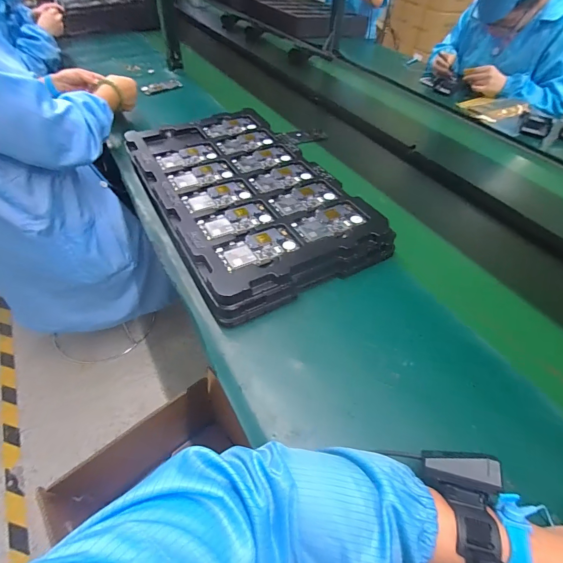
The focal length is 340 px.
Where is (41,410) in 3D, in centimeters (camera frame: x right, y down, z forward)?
(-75.9, 40.7, 106.1)

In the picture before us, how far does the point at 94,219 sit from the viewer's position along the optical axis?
34.58 inches

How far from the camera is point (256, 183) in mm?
672

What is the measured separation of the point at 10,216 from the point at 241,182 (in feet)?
1.852

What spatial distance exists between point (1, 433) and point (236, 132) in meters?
1.135

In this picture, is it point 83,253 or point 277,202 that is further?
point 83,253

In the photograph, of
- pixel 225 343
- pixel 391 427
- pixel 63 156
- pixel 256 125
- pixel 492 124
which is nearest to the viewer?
pixel 391 427

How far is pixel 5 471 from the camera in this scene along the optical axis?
0.947 metres

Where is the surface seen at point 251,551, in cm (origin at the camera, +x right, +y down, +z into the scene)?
(-2.2, 19.2, 23.9)

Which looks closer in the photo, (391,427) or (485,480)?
(485,480)

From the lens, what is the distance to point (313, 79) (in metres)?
1.384

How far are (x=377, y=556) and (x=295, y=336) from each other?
26.8 cm

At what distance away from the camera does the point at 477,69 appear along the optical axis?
1130mm

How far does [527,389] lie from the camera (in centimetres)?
43.0

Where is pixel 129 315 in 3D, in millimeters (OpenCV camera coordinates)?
(-498, 110, 1102)

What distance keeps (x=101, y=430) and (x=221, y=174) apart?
87.0 centimetres

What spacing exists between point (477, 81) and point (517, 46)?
17.0cm

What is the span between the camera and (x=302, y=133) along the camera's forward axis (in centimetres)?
90.4

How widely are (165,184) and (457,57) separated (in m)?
1.282

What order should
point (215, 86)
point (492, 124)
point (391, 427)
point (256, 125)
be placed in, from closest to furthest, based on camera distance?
point (391, 427)
point (256, 125)
point (492, 124)
point (215, 86)

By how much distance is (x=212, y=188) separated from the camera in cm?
65.3

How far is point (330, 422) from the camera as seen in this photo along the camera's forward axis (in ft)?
1.361

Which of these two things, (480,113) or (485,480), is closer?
(485,480)
